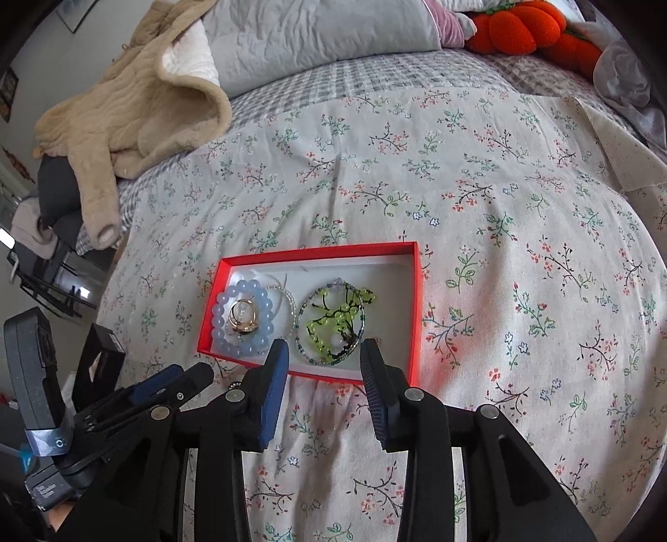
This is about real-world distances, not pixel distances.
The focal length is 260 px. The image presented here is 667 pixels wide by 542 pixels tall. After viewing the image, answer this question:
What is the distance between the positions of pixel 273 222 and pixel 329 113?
201 mm

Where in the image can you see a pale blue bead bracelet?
(221, 317)

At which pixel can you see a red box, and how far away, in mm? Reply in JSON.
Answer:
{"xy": [317, 253], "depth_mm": 195}

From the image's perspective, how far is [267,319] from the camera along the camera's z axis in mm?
205

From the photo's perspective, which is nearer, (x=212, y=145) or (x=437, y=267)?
(x=437, y=267)

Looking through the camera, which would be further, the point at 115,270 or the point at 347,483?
the point at 115,270

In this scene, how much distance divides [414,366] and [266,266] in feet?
0.489

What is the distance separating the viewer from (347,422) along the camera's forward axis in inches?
6.97

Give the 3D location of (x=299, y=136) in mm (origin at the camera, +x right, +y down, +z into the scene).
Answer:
(-41, -225, 349)

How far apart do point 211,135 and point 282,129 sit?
16.0 cm

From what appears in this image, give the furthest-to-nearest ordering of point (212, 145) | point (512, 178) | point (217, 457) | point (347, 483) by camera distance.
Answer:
point (212, 145) > point (512, 178) > point (347, 483) > point (217, 457)

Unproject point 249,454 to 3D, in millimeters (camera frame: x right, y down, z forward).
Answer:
(-72, 163, 195)

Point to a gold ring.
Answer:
[244, 318]

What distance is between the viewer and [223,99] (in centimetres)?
38.3

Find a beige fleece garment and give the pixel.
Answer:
(124, 109)

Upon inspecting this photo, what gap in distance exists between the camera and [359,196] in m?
0.273

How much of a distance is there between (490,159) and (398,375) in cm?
31.1

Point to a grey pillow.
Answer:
[317, 38]

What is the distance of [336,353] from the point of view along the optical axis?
0.564 feet

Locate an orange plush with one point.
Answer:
[524, 25]

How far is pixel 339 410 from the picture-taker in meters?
0.186

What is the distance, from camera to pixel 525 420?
0.422 feet

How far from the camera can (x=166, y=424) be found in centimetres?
6.1
